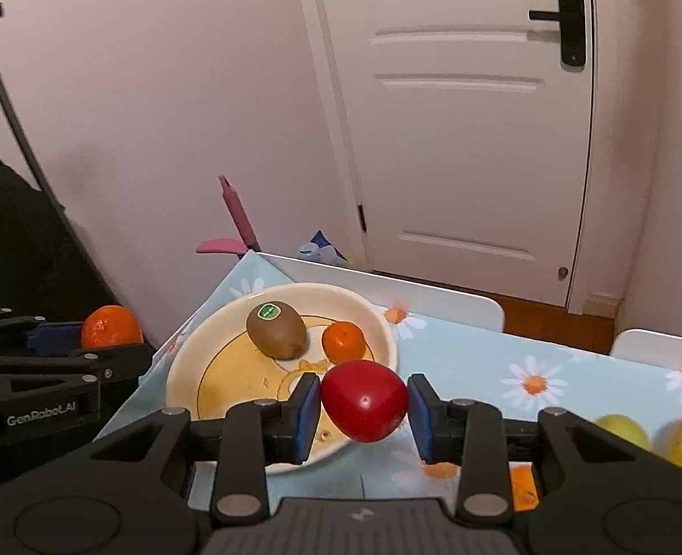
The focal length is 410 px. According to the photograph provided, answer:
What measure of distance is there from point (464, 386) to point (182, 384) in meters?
0.246

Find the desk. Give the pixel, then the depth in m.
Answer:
(468, 355), 0.351 m

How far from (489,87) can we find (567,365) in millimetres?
942

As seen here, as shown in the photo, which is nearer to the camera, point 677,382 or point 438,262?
point 677,382

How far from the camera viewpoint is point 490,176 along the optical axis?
3.880 ft

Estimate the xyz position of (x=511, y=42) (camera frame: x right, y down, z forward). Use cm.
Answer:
(43.4, -61.1, 90.1)

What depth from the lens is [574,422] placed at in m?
0.079

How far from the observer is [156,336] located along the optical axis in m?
0.906

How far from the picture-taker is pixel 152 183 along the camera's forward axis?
0.828 meters

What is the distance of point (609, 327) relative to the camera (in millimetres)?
1226

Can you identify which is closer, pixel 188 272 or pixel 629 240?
pixel 188 272

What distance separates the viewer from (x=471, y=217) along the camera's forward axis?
4.298 feet

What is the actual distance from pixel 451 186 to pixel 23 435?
130.1 cm

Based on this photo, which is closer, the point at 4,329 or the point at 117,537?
the point at 117,537

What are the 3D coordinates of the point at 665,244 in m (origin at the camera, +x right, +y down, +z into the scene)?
(0.719, -0.077, 0.728)

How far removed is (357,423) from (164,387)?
29.8cm

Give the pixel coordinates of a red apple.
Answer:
[365, 401]

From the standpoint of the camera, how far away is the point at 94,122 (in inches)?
26.34

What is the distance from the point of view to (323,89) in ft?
4.125
